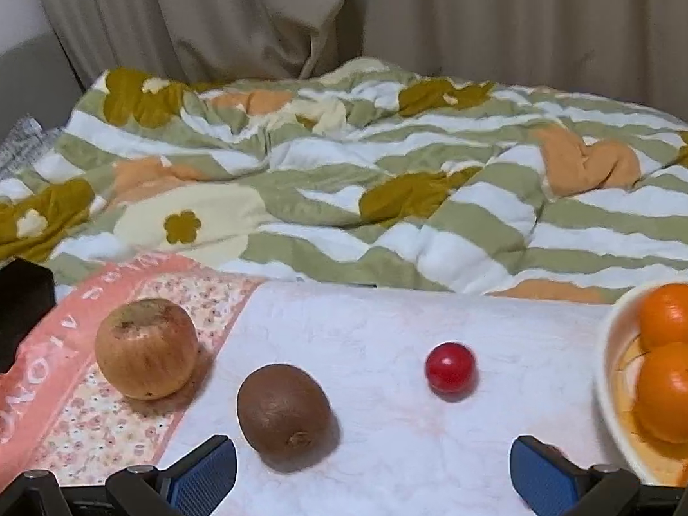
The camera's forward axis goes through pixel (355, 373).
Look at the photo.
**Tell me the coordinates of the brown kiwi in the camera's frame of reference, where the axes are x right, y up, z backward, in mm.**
(-47, -43, -257)

